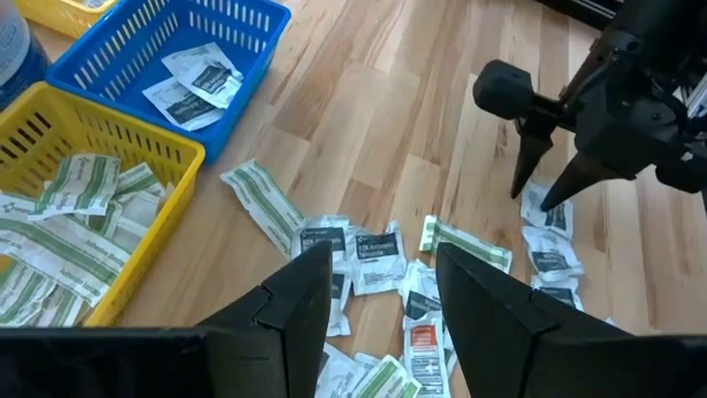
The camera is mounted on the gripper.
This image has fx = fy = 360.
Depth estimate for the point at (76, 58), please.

roughly 23.8 cm

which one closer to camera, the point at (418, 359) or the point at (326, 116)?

the point at (418, 359)

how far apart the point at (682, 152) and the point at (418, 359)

roughly 23.4 cm

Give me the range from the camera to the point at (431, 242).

roughly 30.6 cm

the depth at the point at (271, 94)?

roughly 33.2 cm

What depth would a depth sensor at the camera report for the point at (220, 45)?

roughly 33.5 cm

